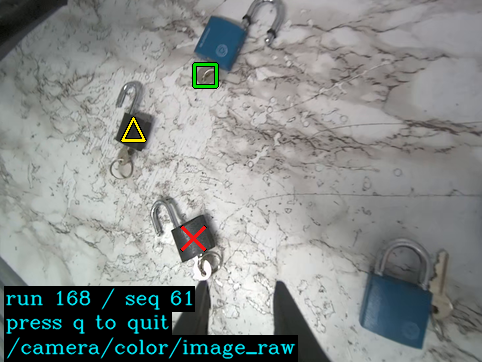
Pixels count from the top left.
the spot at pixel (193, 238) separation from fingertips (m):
0.103
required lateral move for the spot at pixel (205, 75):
left
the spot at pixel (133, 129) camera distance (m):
0.214
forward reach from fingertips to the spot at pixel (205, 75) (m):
0.155
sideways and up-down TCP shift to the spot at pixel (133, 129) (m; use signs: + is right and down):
[-0.103, -0.023]
